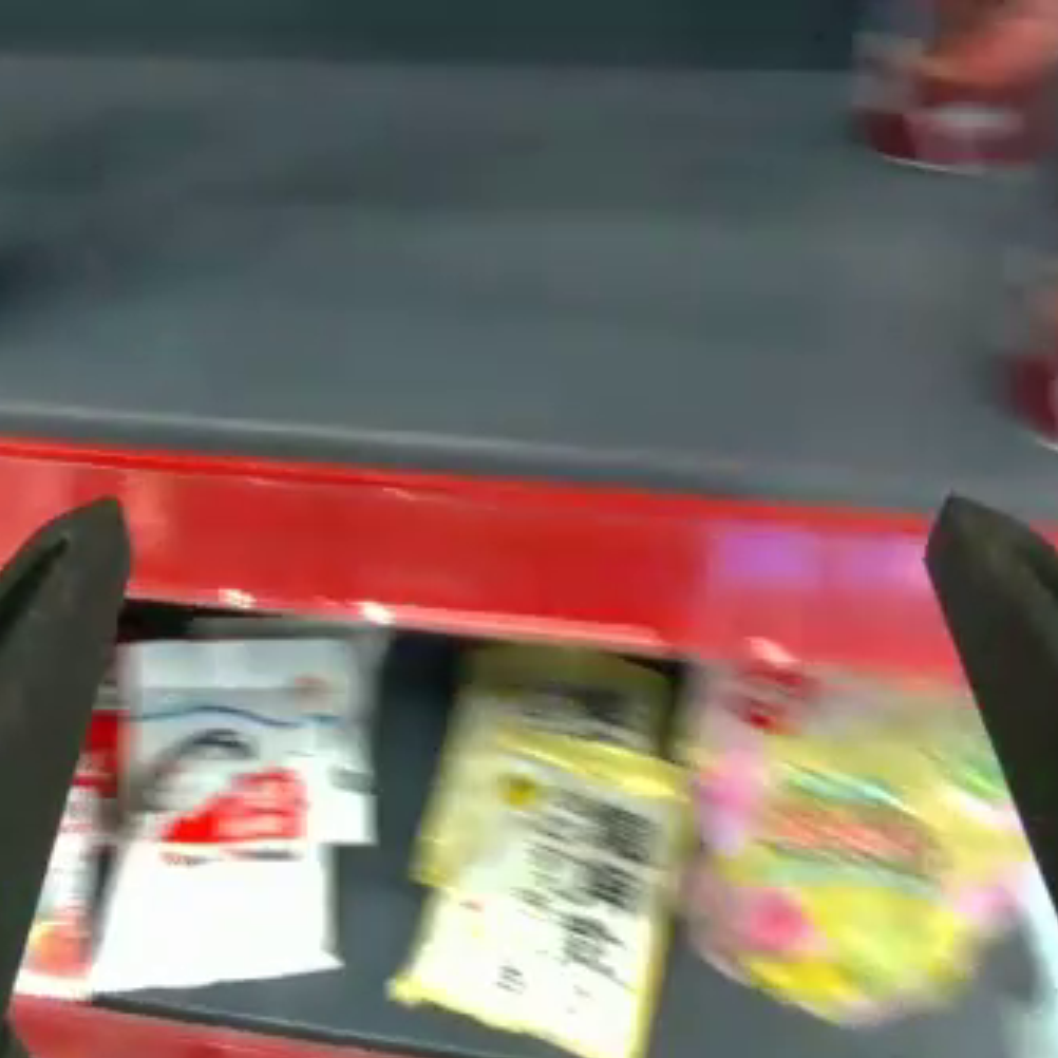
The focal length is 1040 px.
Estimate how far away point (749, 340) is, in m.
0.290
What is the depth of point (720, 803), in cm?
51.8
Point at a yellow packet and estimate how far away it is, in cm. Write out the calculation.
Position in the image: (549, 913)
Opposite edges: (515, 1030), (612, 746)
Apparent span = √((612 - 515)² + (1030 - 746)²) = 300 px
Real span ≈ 18.0 cm
Depth = focal length × real span / apparent span = 1040 × 18.0 / 300 = 62.4 cm
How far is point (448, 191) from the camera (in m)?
0.371
